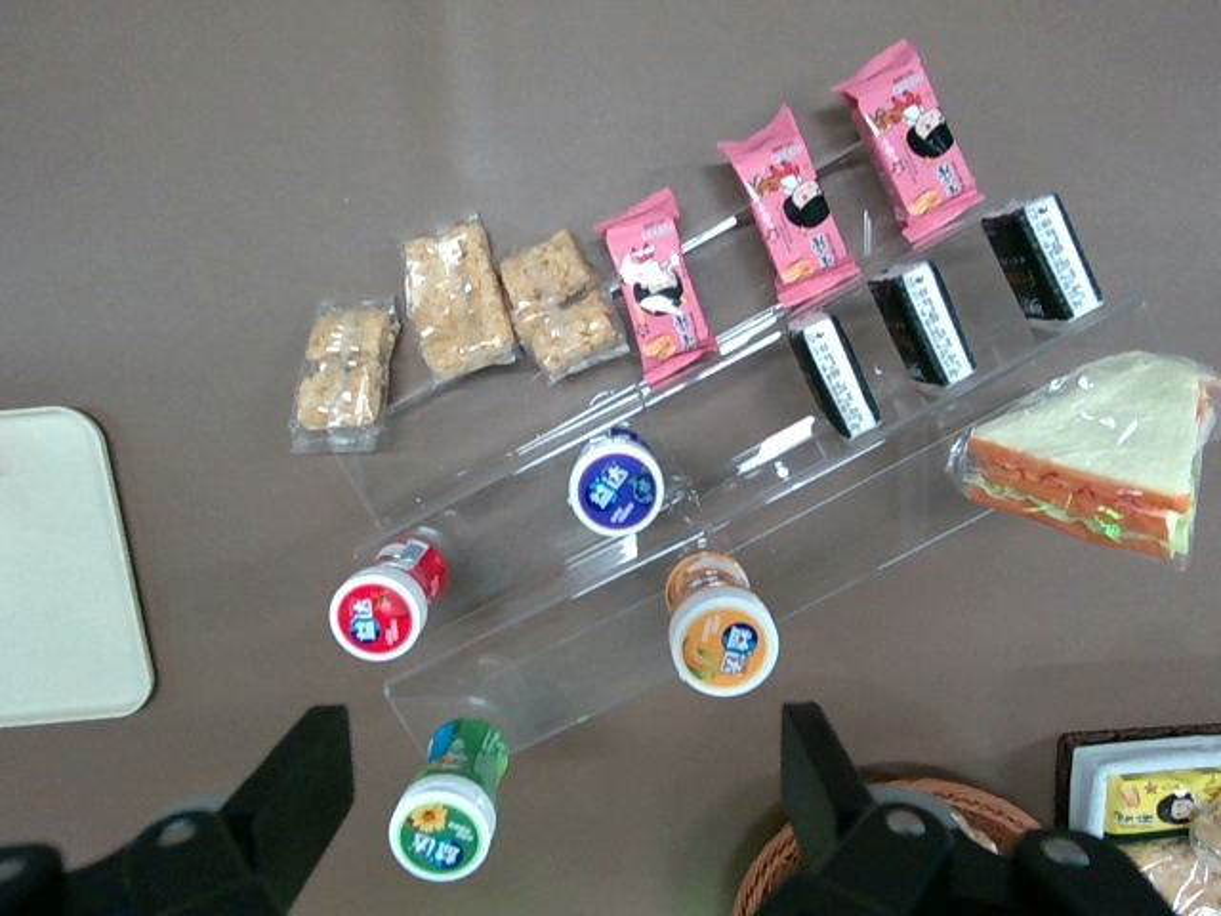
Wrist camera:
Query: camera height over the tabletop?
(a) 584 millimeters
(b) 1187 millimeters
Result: (a) 584 millimeters
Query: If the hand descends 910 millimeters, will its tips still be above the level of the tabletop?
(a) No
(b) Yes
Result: (a) No
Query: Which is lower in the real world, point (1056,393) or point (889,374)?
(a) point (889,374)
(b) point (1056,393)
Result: (a) point (889,374)
